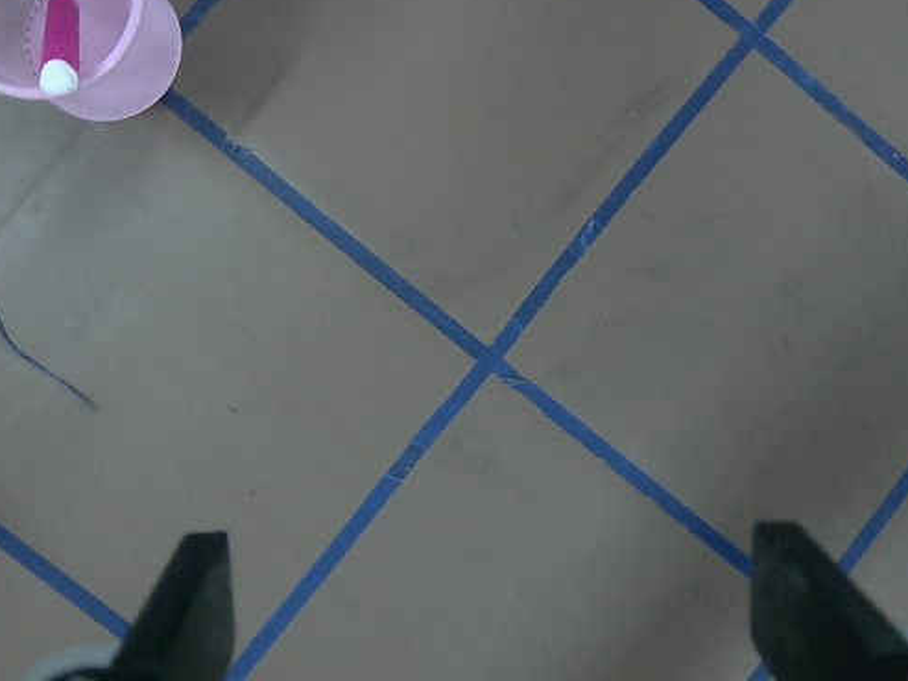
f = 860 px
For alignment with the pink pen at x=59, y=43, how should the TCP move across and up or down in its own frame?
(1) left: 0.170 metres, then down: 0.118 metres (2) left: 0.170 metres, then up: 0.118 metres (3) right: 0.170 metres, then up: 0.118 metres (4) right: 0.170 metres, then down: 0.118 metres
2
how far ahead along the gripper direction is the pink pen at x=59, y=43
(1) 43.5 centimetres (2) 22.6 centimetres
2
